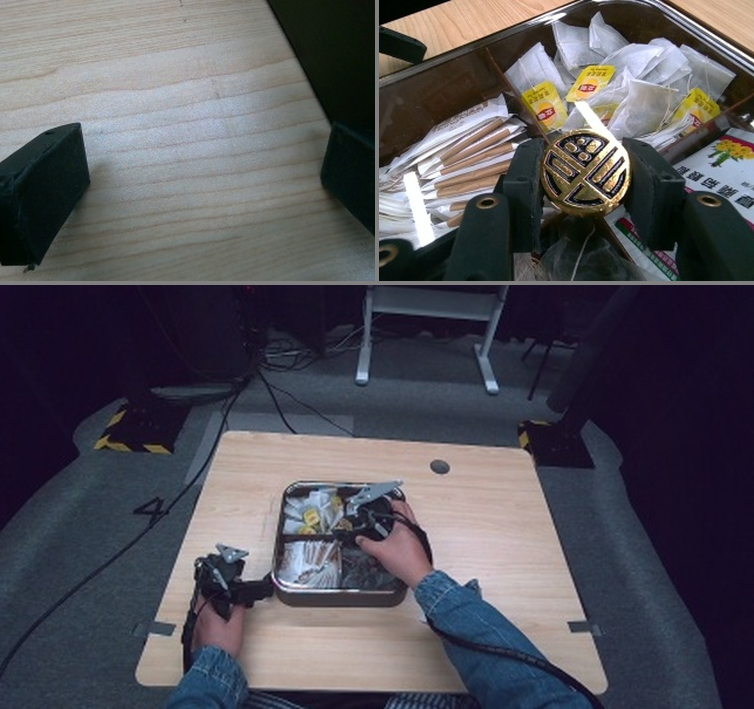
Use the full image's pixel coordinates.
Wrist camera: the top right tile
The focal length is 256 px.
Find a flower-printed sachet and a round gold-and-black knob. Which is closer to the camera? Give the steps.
Flower-printed sachet: at (747, 176), depth ≈ 12.6 cm
Round gold-and-black knob: at (584, 170), depth ≈ 8.7 cm
Compare the depths: 8.7 < 12.6
Closer: round gold-and-black knob
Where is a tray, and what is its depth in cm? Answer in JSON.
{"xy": [431, 76], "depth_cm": 16.7}
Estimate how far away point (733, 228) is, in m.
0.06
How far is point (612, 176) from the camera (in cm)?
8.5
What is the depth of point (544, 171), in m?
0.09
